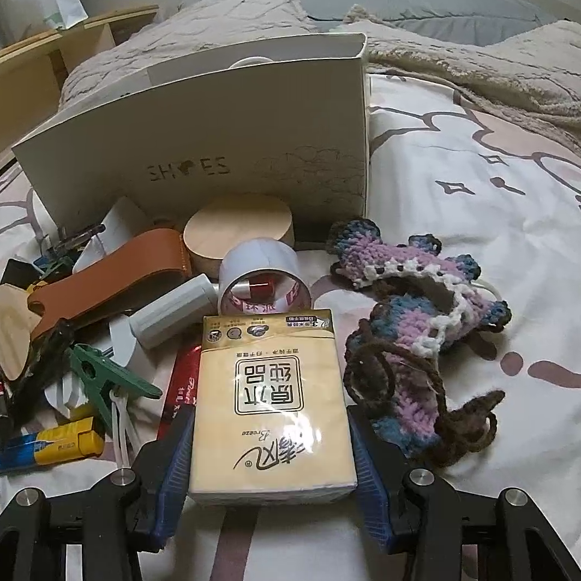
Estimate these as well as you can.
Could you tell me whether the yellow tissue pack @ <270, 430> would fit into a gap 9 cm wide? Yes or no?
Yes
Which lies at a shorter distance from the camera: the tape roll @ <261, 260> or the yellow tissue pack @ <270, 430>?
yellow tissue pack
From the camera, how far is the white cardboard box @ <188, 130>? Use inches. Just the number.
7.1
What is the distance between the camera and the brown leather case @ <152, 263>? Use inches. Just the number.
6.8
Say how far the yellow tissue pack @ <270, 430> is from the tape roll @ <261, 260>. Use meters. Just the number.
0.075
